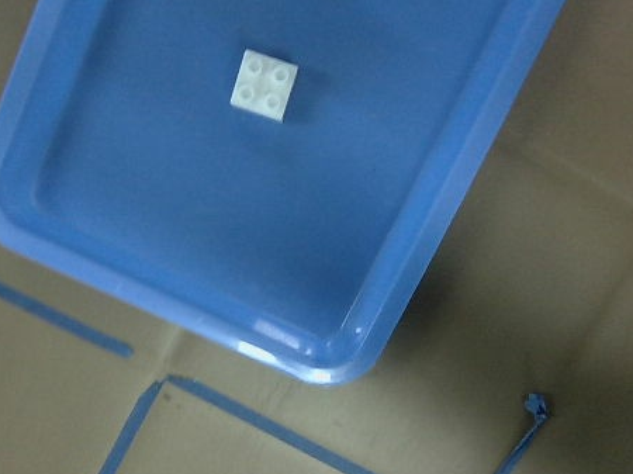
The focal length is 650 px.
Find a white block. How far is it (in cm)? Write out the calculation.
Location: (265, 79)
Edges: (254, 113), (272, 58)
Span in the image = sqrt((272 - 254)^2 + (113 - 58)^2) = 58 px
Actual span ≈ 3.2 cm
Distance from the camera = focal length * actual span / span in the image = 650 * 3.2 / 58 = 35.9 cm
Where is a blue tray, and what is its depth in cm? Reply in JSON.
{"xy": [283, 239], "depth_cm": 41.7}
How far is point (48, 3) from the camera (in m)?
0.358
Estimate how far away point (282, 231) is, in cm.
41.6
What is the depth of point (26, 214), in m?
0.400
